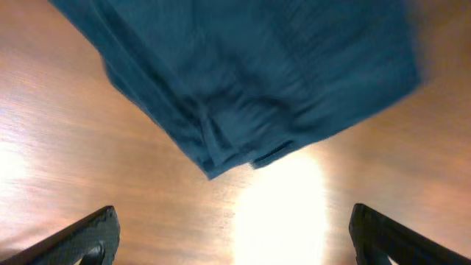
State the distance between the gripper fingertips and the fabric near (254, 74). Reply in plain English.
Answer:
16.2cm.
